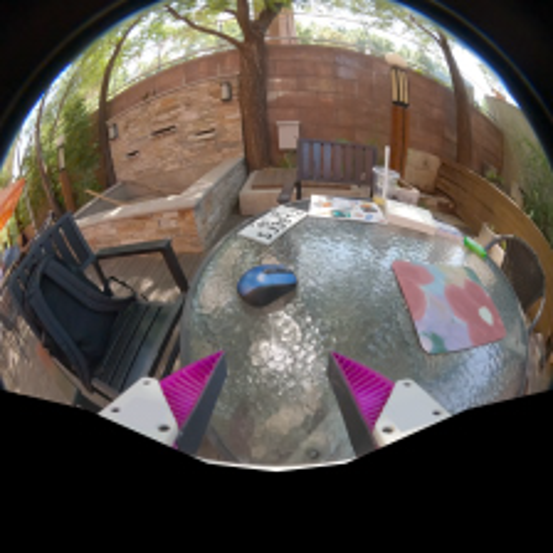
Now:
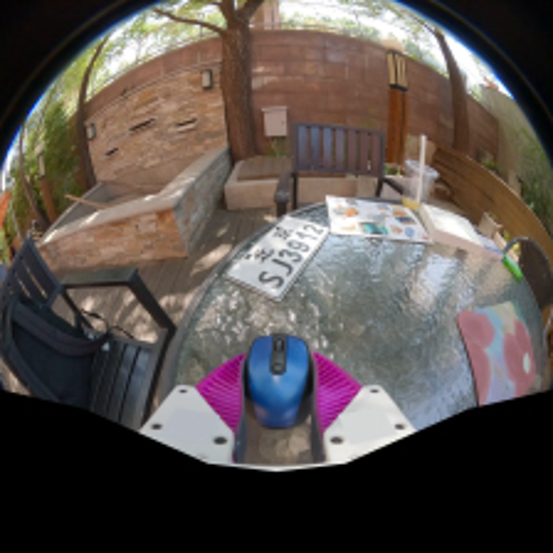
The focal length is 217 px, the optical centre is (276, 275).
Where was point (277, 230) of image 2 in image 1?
[272, 213]
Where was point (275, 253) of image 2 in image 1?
[269, 223]
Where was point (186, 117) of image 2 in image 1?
[205, 126]
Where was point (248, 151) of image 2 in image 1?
[262, 162]
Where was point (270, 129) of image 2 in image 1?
[283, 142]
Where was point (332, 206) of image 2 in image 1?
[314, 200]
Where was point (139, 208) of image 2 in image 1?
[162, 206]
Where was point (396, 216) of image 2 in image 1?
[362, 207]
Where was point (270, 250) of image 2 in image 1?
[266, 222]
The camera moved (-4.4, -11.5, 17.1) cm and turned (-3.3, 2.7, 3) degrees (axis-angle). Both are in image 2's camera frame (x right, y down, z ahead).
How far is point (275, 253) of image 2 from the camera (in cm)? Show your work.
In image 1: (269, 223)
Lens distortion: small
Corrected for the turn = (269, 223) rotated by (3.3, -2.7, -3) degrees = (255, 210)
Disparity in y = 210 - 253 = -43 px
Pixels from centre = 210 - 275 = -65 px
Depth = (focal length * move down - pixels from centre * move ahead) / disparity = (217 * (-11.5) - (-65) * 17.1) / (-43) = (-2495.5 - (-1111.5)) / (-43) = -1384 / (-43) = 32.2 cm
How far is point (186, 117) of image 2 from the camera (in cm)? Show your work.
In image 1: (205, 126)
Lens distortion: too large to triangulate
Depth by eye: about 211.8 cm
